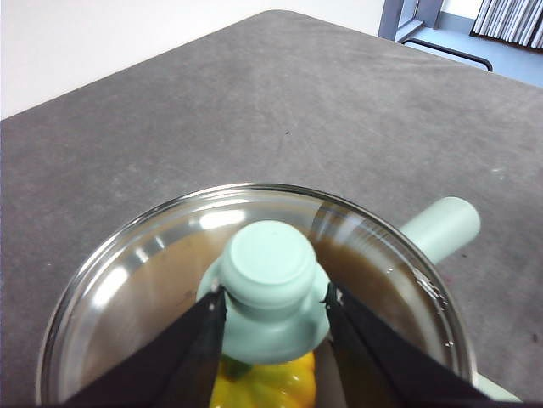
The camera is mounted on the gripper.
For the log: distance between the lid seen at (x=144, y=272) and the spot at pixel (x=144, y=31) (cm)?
Straight line: 53.9 cm.
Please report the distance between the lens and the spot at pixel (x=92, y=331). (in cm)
The camera is 15.6 cm from the spot at pixel (x=92, y=331).
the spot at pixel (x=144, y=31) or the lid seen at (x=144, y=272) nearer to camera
The nearer one is the lid seen at (x=144, y=272).
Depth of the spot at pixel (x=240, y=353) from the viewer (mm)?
125 mm or so.
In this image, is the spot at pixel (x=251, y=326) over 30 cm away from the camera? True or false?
False.
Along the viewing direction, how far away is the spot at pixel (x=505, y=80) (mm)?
Somewhere near 640 mm.
